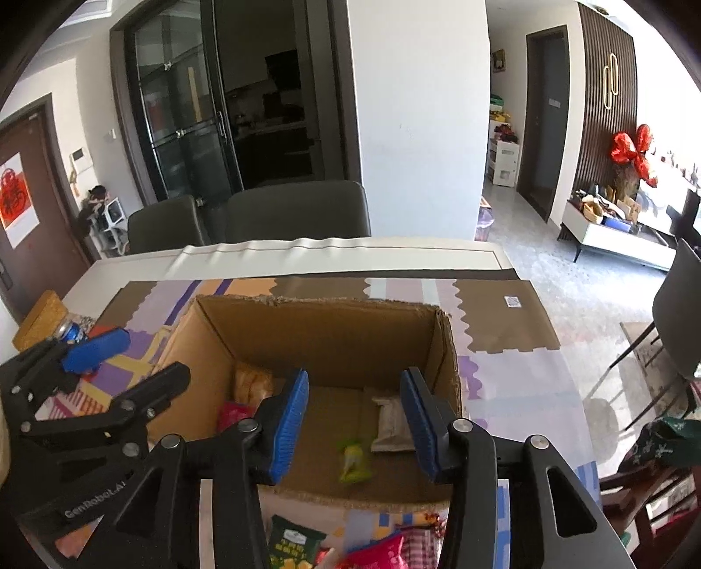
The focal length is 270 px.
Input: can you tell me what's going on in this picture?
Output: a black robot gripper with blue fingertips is over an open cardboard box with a few small packets in it, on a table in a home.
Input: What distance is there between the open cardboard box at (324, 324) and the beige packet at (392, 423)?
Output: The 3D distance between the open cardboard box at (324, 324) and the beige packet at (392, 423) comes to 12.0cm.
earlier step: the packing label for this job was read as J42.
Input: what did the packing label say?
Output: it said J42
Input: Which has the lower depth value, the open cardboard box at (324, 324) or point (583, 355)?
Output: From the camera's viewpoint, the closer of the open cardboard box at (324, 324) and point (583, 355) is the open cardboard box at (324, 324).
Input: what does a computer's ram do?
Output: holds data temporarily while programs run
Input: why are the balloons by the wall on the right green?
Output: they're actually red, not green.
